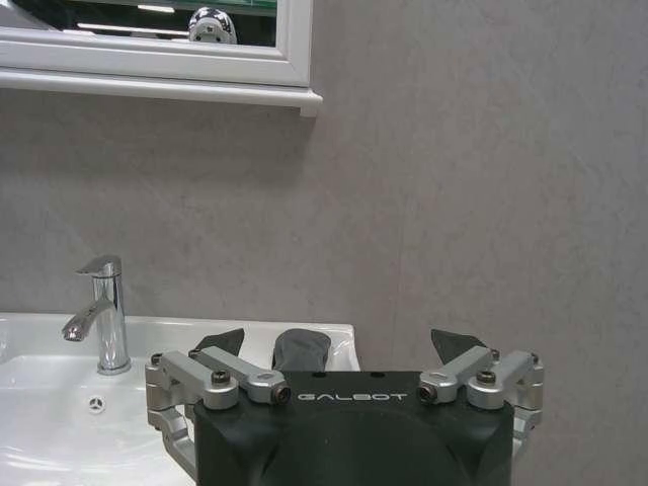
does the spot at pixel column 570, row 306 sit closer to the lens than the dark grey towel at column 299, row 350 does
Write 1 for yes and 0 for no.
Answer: 0
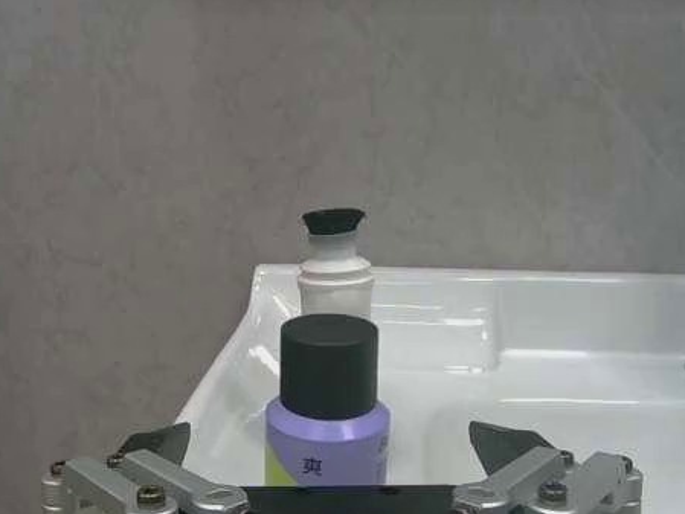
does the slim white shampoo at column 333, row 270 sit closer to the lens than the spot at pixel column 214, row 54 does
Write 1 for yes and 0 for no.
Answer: 1
